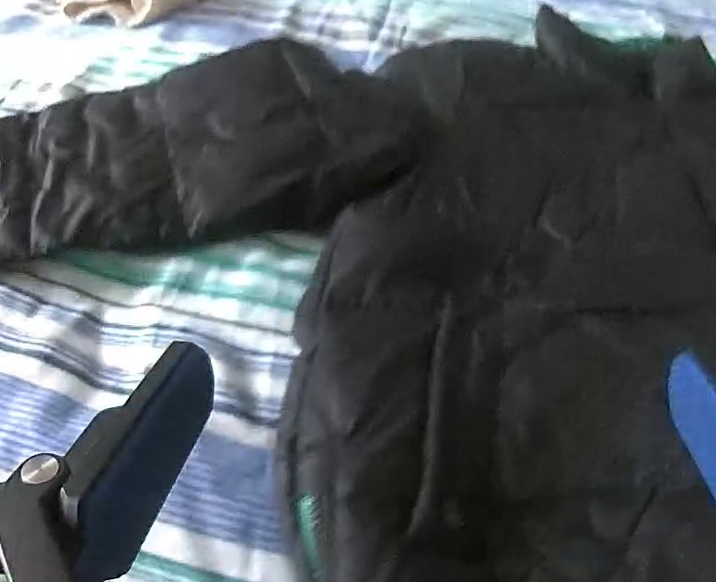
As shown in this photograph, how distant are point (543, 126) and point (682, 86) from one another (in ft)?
0.595

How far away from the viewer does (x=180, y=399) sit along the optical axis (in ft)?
0.333

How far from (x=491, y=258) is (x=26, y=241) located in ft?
0.896

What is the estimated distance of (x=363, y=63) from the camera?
0.475m

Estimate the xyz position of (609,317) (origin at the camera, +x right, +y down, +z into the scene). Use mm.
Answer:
(124, 16, 265)

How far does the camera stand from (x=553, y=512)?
203 millimetres

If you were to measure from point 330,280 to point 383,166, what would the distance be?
101 millimetres

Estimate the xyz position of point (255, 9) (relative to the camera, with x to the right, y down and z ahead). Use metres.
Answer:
(-0.114, -0.284, 0.532)

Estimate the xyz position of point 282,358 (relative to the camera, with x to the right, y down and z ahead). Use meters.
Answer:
(-0.038, 0.034, 0.284)

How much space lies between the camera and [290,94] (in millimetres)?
371

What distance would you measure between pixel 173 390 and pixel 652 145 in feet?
1.337

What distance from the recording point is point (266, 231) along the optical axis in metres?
0.334

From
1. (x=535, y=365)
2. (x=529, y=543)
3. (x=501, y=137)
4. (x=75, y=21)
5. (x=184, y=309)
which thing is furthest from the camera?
(x=75, y=21)

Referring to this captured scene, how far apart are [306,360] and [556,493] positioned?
0.118m

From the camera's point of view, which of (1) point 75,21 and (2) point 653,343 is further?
(1) point 75,21

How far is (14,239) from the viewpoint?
299mm

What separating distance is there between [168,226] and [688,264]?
0.300 m

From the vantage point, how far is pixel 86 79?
428 millimetres

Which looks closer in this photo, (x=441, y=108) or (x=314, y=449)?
(x=314, y=449)

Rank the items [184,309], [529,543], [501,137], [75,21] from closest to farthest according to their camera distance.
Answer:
[529,543] → [184,309] → [501,137] → [75,21]

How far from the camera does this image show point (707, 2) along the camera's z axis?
0.707 m

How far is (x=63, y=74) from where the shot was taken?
0.433 meters

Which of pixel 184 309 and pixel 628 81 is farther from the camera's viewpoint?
pixel 628 81
